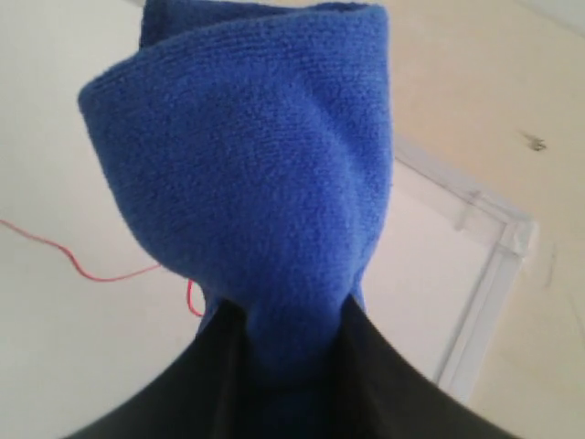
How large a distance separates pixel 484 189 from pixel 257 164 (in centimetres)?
20.4

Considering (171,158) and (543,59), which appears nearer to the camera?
(171,158)

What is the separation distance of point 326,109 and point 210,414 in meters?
0.06

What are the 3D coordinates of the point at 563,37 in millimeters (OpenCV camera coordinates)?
(188, -113, 314)

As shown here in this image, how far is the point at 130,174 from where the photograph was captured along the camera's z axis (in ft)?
0.29

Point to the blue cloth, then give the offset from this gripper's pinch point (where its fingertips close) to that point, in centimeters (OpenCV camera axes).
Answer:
(257, 183), offset (-0.6, -3.5, -3.5)

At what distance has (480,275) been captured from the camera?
0.764ft

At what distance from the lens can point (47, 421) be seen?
7.25 inches

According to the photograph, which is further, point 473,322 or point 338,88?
point 473,322

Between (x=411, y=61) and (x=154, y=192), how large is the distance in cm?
24.1

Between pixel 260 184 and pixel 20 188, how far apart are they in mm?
186

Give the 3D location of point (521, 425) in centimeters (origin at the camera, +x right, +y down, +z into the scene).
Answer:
(10.5, 10.3, 20.7)

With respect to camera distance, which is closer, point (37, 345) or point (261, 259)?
point (261, 259)

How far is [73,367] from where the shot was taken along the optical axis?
7.61 inches

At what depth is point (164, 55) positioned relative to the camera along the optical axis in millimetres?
83

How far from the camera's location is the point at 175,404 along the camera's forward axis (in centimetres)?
6.5

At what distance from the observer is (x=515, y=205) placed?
253 millimetres

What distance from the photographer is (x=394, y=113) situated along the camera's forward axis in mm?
268
